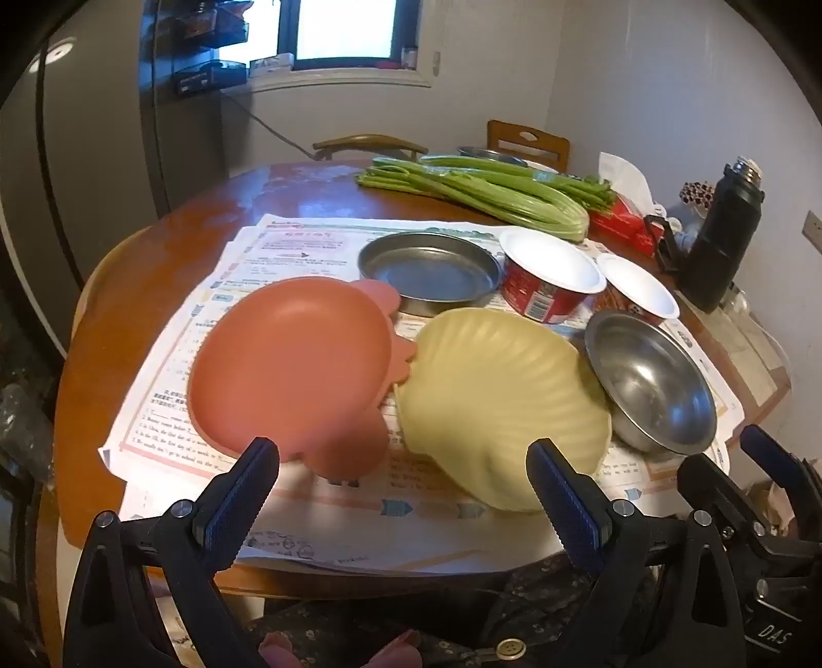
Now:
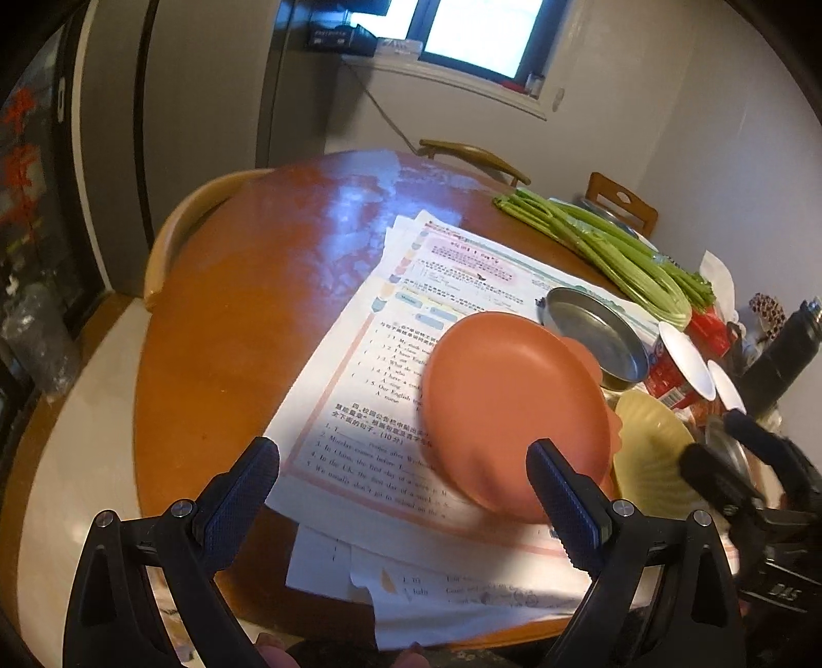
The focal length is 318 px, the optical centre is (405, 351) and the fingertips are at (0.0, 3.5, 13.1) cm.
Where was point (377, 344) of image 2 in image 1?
[189, 341]
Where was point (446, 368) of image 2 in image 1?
[220, 344]
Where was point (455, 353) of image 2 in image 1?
[229, 330]
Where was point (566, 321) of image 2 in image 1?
[399, 265]
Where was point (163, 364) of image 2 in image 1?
[67, 402]
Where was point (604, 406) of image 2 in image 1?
[390, 333]
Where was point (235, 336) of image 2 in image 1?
[107, 366]
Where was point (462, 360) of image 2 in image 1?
[236, 333]
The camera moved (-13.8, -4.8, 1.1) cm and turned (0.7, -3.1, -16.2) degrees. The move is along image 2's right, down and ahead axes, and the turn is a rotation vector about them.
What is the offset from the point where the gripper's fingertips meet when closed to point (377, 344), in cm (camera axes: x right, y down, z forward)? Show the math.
Same point in image 1: (189, 341)
Lens distortion: too large to triangulate
Estimated depth ≈ 21.7 cm
Right of the camera = (x - centre x) · depth / focal length = (377 - 405) · 21.7 / 318 = -1.9 cm
Down from the camera = (y - centre y) · depth / focal length = (344 - 351) · 21.7 / 318 = -0.5 cm
Offset = (right, down, depth) - fingertips = (-1.9, -0.5, 21.7) - (0.0, 3.5, 13.1) = (-1.9, -4.0, 8.6) cm
Would closing now pinch that exact spot? no
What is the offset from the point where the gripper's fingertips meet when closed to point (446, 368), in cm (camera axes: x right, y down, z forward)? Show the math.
Same point in image 1: (220, 344)
Lens distortion: too large to triangulate
Estimated depth ≈ 19.6 cm
Right of the camera = (x - centre x) · depth / focal length = (446 - 405) · 19.6 / 318 = 2.5 cm
Down from the camera = (y - centre y) · depth / focal length = (368 - 351) · 19.6 / 318 = 1.0 cm
Offset = (right, down, depth) - fingertips = (2.5, 1.0, 19.6) - (0.0, 3.5, 13.1) = (2.5, -2.5, 6.5) cm
Would closing now pinch that exact spot? no
